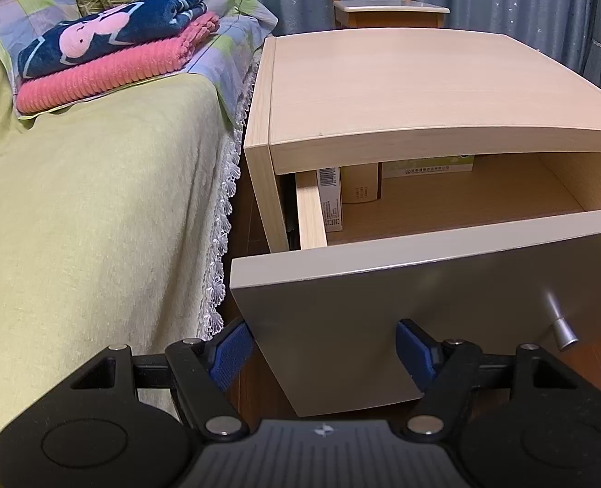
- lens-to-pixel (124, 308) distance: 280 mm
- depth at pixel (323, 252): 122 mm
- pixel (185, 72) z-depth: 646 mm
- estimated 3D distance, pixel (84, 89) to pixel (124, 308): 645 mm
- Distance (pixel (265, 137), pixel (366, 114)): 70 mm
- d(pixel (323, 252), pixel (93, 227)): 271 mm
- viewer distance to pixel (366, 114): 217 mm
